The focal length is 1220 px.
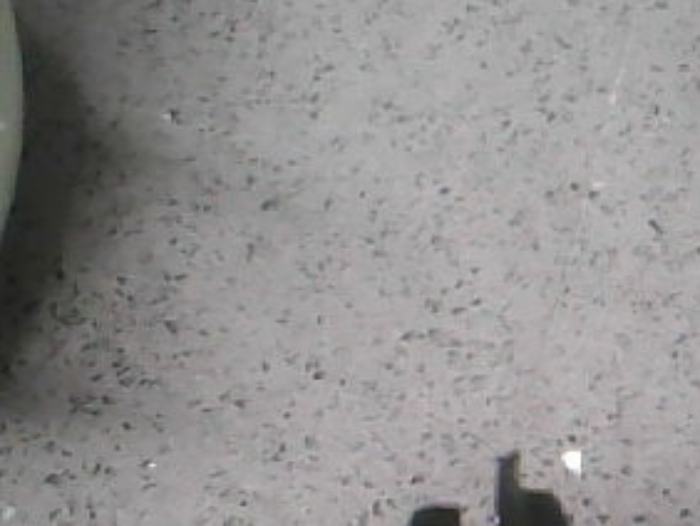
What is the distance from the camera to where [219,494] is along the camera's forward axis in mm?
274

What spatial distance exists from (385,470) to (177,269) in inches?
2.88

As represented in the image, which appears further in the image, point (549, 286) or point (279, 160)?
point (279, 160)

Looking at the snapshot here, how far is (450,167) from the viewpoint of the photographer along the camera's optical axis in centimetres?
30.5

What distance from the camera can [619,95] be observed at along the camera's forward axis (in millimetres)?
308

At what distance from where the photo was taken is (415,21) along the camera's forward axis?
1.071 feet

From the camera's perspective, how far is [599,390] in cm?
27.3

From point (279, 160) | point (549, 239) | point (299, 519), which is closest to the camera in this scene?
point (299, 519)

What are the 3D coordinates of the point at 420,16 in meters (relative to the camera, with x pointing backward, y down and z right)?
(-0.327, -0.066, 0.019)

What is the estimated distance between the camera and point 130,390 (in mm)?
289

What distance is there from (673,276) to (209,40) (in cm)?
13.8

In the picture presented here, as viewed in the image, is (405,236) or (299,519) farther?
(405,236)

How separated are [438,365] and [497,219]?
4.1 cm

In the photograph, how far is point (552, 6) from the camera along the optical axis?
32.3 cm

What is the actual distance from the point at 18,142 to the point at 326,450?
3.89 inches

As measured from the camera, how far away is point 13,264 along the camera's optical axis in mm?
308

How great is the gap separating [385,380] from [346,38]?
9.9 centimetres

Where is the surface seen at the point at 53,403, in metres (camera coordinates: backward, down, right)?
(-0.290, 0.032, -0.068)

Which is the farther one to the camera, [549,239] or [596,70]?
[596,70]

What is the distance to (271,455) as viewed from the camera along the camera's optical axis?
0.908 ft

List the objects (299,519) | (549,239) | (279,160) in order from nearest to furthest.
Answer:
(299,519)
(549,239)
(279,160)

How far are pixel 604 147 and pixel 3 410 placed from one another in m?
0.16

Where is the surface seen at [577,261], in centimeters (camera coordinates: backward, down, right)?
(-28.9, 0.0, 5.4)
